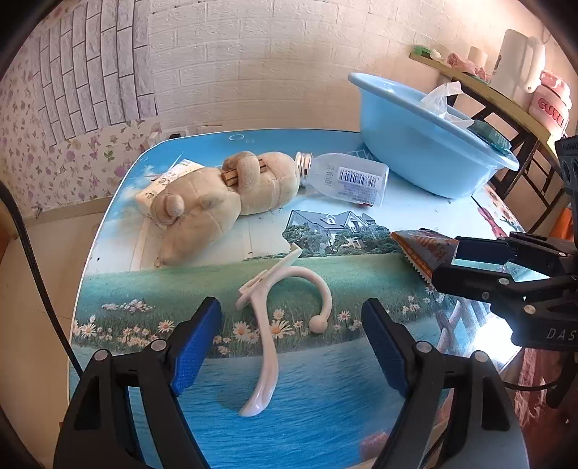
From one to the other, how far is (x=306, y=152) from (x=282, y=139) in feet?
0.14

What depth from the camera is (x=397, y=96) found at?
5.81 inches

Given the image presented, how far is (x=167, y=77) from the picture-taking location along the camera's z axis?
493 mm

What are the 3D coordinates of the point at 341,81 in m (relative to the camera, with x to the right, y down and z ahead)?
(0.175, -0.548, 0.602)

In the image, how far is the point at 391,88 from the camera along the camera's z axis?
0.909 feet

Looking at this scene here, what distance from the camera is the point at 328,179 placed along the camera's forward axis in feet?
0.57

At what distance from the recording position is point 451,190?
0.650 feet

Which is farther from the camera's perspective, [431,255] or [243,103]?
[243,103]

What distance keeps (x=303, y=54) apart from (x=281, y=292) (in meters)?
0.73

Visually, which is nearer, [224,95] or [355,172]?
[355,172]

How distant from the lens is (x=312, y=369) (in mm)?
106

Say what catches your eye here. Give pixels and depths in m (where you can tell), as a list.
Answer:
- picture-printed table (325, 397): 0.095 m
- white plastic hook (267, 336): 0.111 m
- packet (423, 249): 0.130 m
- clear bottle (347, 179)
- shelf (501, 103)
- beige plush toy (217, 202): 0.122 m

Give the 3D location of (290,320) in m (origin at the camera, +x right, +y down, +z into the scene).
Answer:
(0.000, 0.046, 0.123)

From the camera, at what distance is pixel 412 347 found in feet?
0.23

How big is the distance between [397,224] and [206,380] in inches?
7.40

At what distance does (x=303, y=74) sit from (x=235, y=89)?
0.23m

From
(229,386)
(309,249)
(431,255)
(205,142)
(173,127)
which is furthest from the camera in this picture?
(173,127)

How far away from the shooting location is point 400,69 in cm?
54.7
